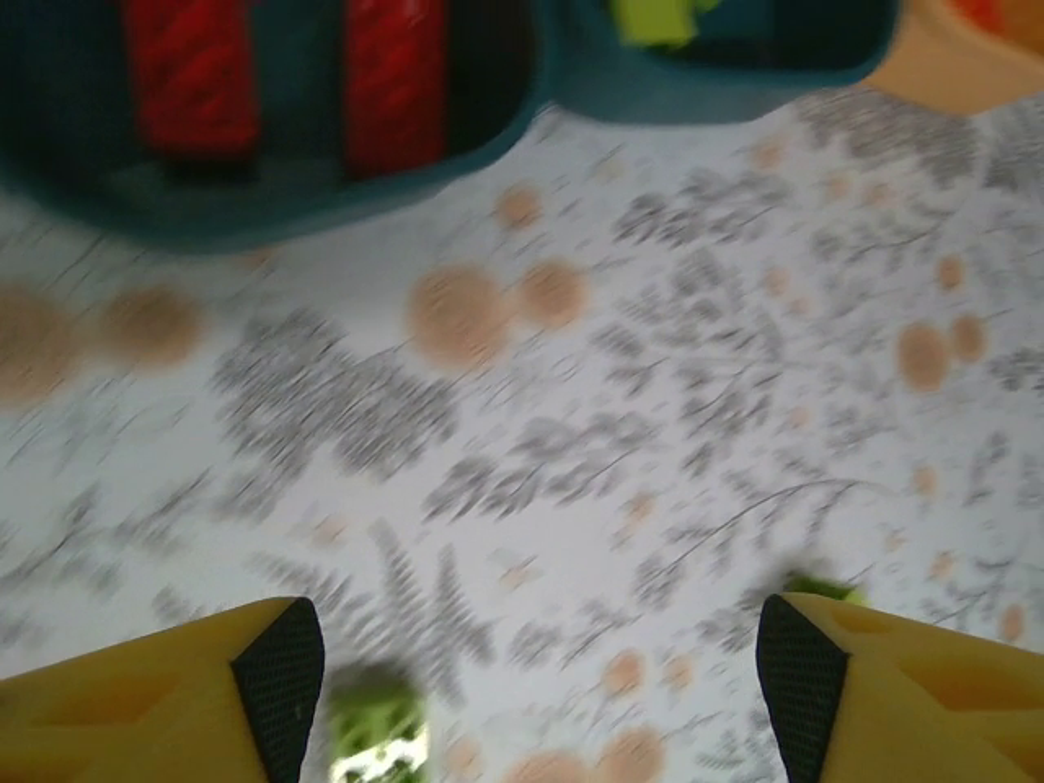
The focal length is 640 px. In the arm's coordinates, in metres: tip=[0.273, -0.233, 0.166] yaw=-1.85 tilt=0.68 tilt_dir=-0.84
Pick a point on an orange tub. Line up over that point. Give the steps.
Orange tub: pixel (943, 66)
Going straight down, the gripper lands at: (375, 529)
Gap right in the image ~ 0.257 m
Gap up in the image ~ 0.211 m
Image right, in the arm's axes = (cos(yaw), sin(yaw)) = (cos(-1.85), sin(-1.85)) = (-0.276, -0.961)
Image up, in the arm's axes = (-sin(yaw), cos(yaw)) = (0.961, -0.276)
Move = gap right * image right + gap up * image up = 0.257 * (-0.276, -0.961) + 0.211 * (0.961, -0.276) = (0.132, -0.305) m
Goal = tip + move = (0.273, -0.233) + (0.132, -0.305) = (0.405, -0.538) m
Distance to move = sqrt(0.132**2 + (-0.305)**2) = 0.332 m
Already lined up (within 0.02 m)? 0.332 >= 0.02, so no
